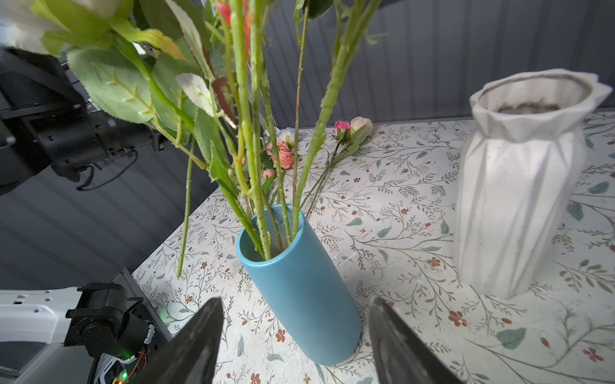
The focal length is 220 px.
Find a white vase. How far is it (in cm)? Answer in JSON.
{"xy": [519, 199], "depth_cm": 17.9}
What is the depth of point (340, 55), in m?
0.101
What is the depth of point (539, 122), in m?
0.147
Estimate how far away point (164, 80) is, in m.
0.129
